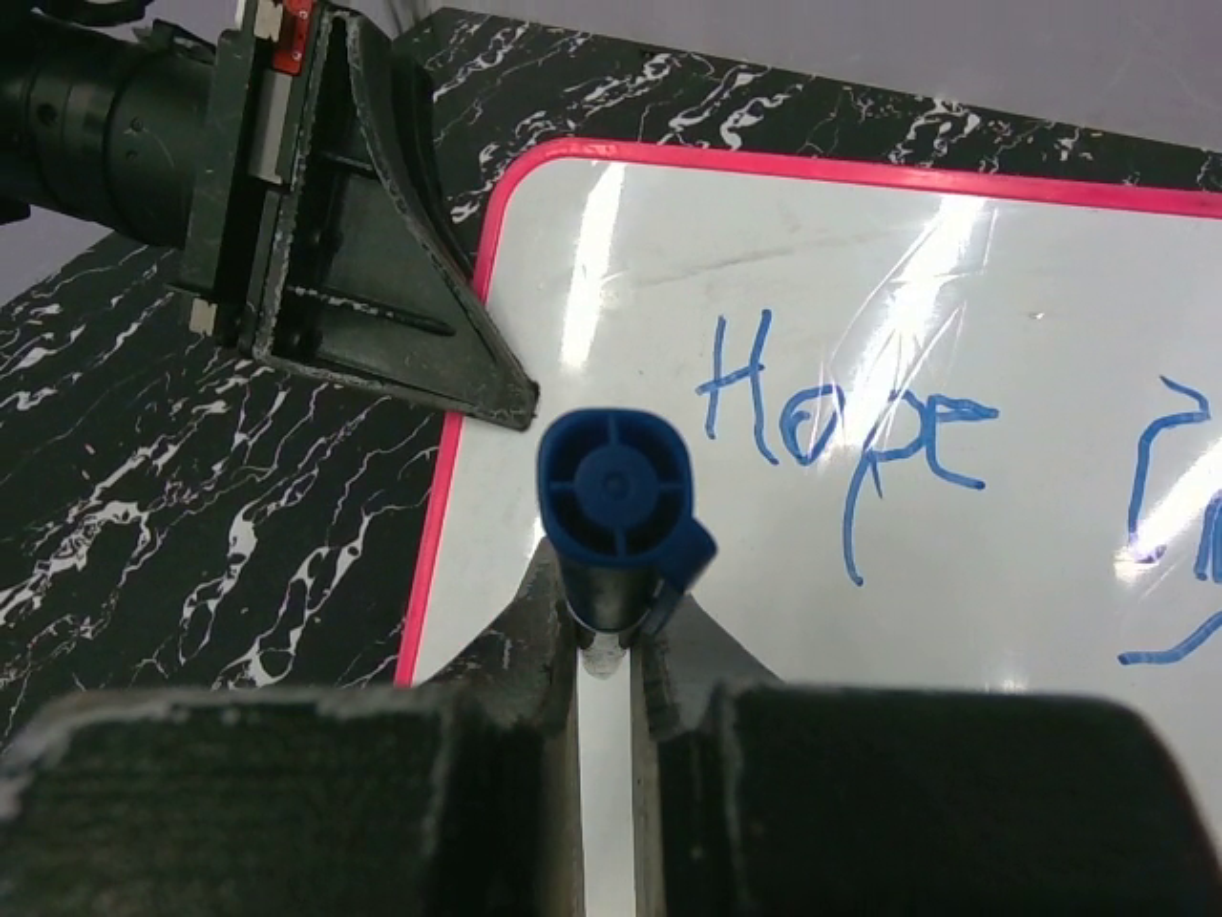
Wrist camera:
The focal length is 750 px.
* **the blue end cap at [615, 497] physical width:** 1.3 cm.
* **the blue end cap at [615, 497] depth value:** 6.3 cm.
